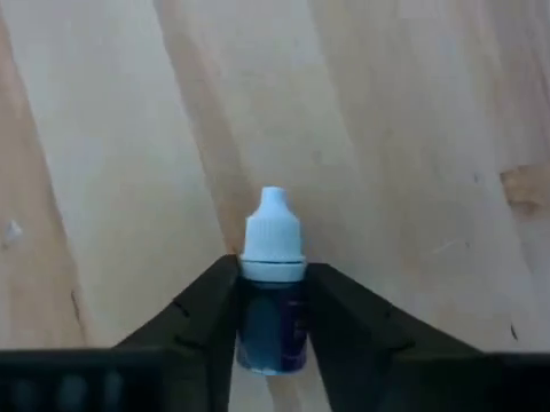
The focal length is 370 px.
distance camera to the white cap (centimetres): 10
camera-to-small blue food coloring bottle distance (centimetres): 9
